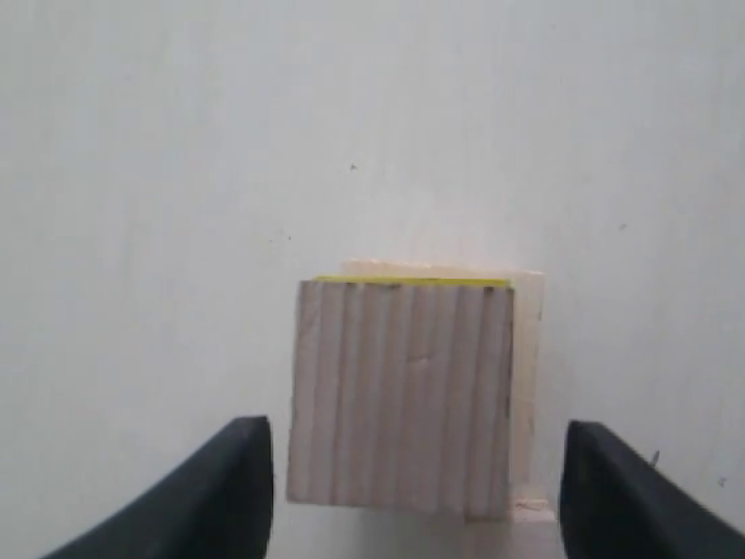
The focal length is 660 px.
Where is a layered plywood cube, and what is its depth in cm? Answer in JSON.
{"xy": [399, 422], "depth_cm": 14.4}
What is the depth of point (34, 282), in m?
0.353
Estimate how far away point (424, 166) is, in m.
0.339
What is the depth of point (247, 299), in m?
0.342
